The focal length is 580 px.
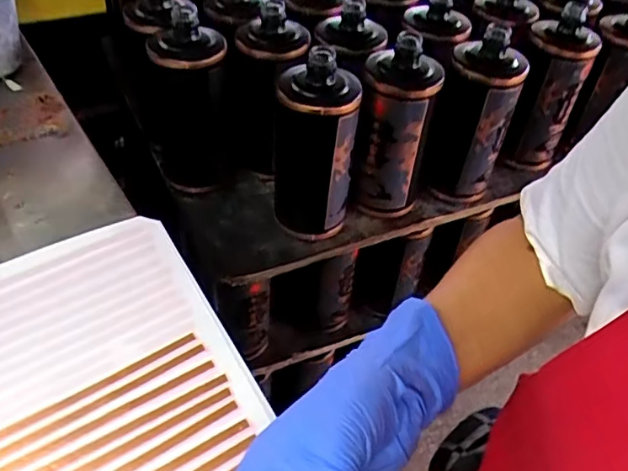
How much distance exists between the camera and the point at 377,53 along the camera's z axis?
0.598m

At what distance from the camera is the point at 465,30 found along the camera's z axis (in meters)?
0.663

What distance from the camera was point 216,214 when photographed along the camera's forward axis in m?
0.653

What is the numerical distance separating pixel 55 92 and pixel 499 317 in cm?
53.8

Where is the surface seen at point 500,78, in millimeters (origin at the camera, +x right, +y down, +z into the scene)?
(192, -162, 593)

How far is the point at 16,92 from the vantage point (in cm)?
66.7

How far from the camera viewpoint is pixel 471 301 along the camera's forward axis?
33.8 cm

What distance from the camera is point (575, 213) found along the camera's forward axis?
0.319 meters

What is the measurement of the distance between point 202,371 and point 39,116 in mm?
382

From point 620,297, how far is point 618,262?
0.017 metres

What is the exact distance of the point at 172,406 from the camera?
36.9 cm

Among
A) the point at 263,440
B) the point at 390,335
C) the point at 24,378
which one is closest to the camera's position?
the point at 263,440

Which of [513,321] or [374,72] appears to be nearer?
[513,321]

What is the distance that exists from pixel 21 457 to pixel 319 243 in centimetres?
35.2

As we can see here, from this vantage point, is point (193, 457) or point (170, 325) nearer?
point (193, 457)

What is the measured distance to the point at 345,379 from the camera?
0.924 ft

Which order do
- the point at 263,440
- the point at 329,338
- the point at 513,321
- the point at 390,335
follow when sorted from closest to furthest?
the point at 263,440 < the point at 390,335 < the point at 513,321 < the point at 329,338

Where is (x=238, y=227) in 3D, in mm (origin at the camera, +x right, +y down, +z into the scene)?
(-85, -9, 647)

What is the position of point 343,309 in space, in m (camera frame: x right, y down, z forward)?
(0.038, 0.098, 0.761)

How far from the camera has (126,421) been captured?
362 mm

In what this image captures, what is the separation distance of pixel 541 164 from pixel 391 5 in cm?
30.2

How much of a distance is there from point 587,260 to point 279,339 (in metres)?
0.476
